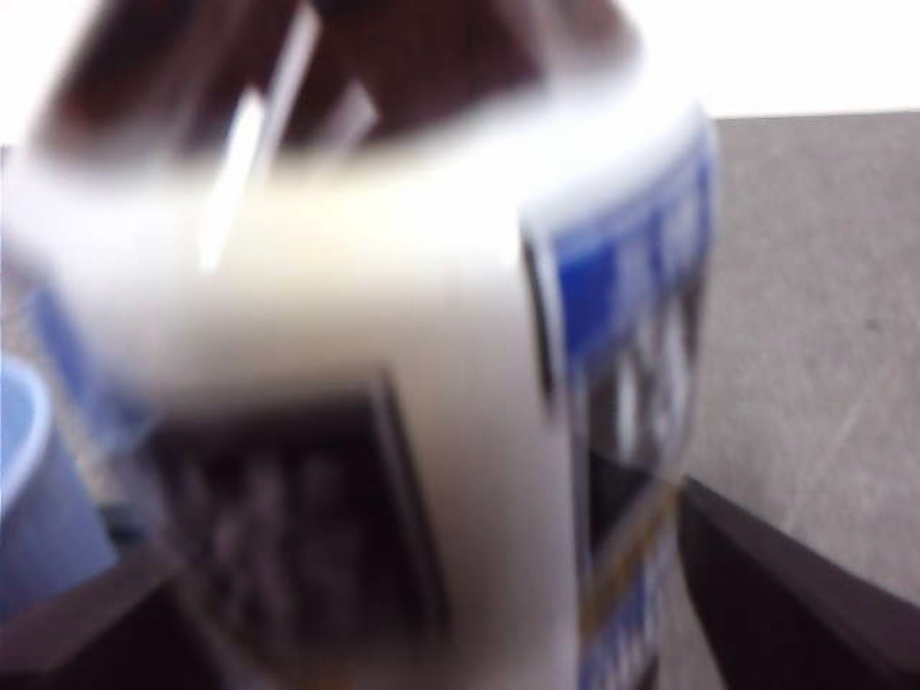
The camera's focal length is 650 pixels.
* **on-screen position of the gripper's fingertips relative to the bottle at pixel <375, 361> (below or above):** below
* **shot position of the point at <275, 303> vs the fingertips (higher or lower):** higher
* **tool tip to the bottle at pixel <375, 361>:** 85 millimeters
